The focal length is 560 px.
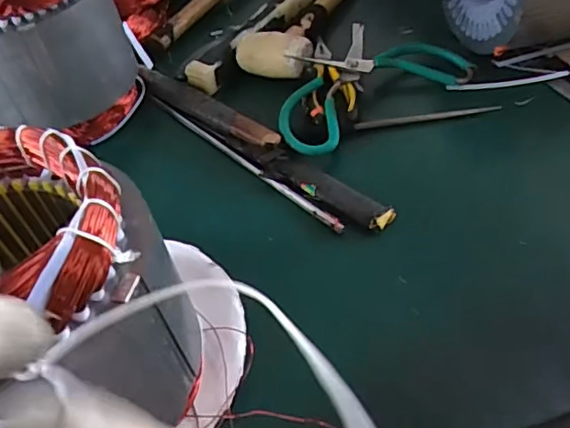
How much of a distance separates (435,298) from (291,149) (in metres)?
0.186

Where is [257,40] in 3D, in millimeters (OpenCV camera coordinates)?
(-28, -178, 571)

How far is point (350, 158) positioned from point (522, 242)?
158 millimetres

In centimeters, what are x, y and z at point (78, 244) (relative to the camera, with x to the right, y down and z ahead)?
(-8.5, 1.3, 22.8)

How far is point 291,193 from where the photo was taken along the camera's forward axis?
459 mm

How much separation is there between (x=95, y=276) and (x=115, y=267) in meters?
0.021

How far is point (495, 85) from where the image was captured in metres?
0.539

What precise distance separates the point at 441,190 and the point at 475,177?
33 millimetres

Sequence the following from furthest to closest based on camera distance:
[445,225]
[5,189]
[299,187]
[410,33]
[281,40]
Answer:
1. [410,33]
2. [281,40]
3. [299,187]
4. [445,225]
5. [5,189]

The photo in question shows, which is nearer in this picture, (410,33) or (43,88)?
(43,88)

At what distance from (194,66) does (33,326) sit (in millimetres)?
467

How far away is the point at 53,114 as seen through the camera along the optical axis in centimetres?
51.4

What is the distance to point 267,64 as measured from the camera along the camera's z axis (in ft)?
1.873

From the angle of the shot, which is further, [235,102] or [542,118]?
[235,102]

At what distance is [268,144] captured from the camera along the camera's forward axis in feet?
1.587

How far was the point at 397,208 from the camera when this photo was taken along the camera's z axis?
0.438m

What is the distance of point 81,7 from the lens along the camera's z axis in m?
0.487

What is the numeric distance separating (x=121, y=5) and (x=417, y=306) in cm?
51.2

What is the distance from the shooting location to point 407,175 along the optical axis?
466 millimetres

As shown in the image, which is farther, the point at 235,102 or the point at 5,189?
the point at 235,102

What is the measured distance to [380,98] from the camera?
1.911ft

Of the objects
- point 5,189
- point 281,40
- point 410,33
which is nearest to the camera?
point 5,189

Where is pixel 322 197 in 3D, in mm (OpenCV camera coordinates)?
(31, -13, 451)
